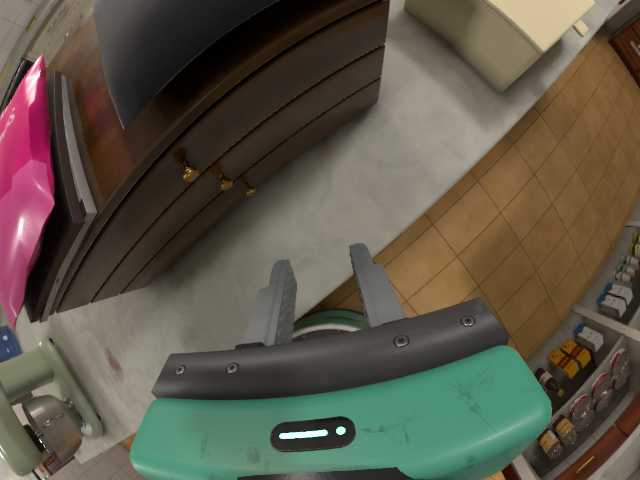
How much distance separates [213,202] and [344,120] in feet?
0.577

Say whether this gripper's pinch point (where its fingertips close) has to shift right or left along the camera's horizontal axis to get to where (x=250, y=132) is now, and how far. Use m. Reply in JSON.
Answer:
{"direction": "left", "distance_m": 0.057}

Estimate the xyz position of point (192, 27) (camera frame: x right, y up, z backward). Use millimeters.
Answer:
(-62, 103, -87)

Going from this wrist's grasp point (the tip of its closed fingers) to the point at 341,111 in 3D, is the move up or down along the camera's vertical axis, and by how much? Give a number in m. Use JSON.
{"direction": "up", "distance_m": 0.153}

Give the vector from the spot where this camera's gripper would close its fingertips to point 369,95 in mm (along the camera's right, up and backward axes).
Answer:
(53, 175, -92)

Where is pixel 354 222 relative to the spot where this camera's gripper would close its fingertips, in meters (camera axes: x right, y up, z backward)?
(0.039, 0.036, -0.138)

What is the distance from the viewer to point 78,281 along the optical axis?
0.179 meters

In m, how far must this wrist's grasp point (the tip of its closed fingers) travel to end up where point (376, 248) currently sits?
0.151

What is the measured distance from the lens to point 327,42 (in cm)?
13.8

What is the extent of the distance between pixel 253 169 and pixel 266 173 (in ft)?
0.110

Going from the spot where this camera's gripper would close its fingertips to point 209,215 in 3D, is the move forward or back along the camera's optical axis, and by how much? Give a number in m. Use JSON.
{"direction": "forward", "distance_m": 0.127}

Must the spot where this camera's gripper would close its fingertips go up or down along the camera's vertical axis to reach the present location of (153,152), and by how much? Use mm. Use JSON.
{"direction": "up", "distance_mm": 70}

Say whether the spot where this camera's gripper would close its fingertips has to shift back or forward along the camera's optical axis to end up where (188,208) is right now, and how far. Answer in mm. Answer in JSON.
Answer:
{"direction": "forward", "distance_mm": 73}

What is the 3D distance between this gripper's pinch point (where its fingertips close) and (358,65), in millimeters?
167

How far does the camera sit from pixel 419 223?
3.708 ft

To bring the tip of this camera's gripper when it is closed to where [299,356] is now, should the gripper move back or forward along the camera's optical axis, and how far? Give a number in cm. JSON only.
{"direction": "back", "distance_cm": 9.4}

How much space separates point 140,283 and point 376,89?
0.401 metres

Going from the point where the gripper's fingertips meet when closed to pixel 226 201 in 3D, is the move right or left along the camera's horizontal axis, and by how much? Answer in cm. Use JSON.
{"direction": "left", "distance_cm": 10.9}

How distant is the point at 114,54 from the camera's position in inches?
3.35

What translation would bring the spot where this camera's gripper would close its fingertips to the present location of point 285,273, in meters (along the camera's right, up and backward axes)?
(-0.021, -0.003, 0.019)
